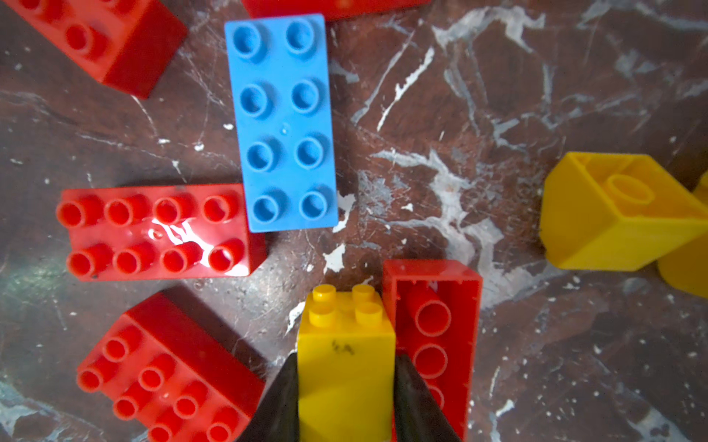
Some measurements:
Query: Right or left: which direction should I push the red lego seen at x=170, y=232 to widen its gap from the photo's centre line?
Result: Left
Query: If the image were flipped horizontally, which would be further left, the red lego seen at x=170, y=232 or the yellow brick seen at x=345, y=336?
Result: The yellow brick
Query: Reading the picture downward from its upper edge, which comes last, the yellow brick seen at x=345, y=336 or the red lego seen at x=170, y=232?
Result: The yellow brick
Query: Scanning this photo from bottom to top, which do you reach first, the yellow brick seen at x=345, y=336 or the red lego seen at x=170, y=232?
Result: The yellow brick
